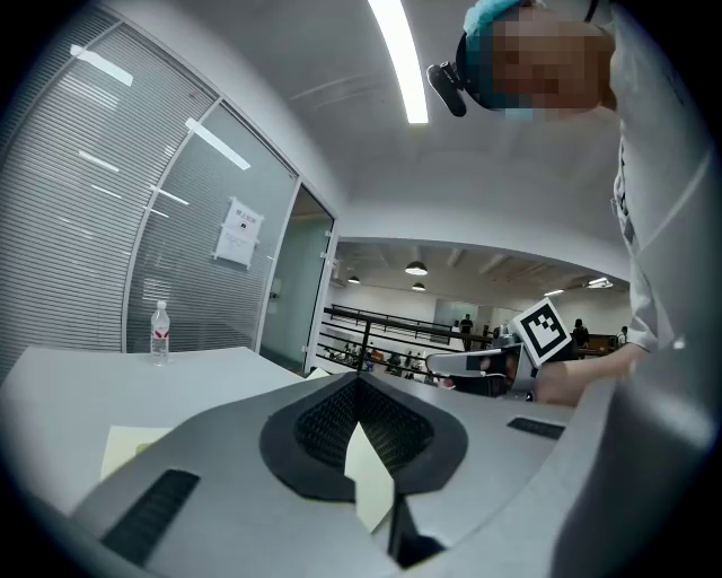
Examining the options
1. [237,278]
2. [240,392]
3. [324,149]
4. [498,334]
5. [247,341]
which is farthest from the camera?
[324,149]

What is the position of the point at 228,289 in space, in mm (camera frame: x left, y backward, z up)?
(997, -1120, 3)

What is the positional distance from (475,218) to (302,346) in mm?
2886

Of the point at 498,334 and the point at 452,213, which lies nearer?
the point at 498,334

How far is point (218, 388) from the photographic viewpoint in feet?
1.31

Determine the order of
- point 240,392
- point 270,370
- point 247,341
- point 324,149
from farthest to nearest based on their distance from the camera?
point 324,149 → point 247,341 → point 270,370 → point 240,392

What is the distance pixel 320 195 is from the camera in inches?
78.04

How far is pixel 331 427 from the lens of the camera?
0.07 meters

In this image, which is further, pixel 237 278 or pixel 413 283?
pixel 413 283

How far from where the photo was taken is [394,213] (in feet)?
7.46

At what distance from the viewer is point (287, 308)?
234.0cm

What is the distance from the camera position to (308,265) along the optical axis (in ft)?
7.71

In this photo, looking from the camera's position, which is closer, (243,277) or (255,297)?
(243,277)

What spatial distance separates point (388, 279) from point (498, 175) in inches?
163.89

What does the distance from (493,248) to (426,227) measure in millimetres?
889

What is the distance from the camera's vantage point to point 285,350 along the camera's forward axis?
2297 millimetres

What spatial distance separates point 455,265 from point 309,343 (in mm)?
5190

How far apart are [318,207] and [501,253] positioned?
96.76 inches

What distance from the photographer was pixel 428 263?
5465 millimetres

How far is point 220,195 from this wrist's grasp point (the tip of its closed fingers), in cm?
146.9

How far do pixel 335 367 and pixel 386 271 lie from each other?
12.569 feet

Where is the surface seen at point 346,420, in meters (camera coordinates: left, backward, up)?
(0.007, -0.084, -0.076)

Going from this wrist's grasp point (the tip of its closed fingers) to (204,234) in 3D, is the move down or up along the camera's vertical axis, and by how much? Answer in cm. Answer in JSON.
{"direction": "up", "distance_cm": 42.9}

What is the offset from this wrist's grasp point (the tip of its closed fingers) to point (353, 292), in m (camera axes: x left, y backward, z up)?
(0.184, -5.688, -0.049)

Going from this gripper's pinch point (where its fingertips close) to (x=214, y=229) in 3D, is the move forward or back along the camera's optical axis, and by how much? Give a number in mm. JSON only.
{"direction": "forward", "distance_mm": 836}

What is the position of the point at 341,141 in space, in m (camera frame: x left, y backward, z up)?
(0.264, -2.085, 2.240)

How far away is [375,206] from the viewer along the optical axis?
240.5cm
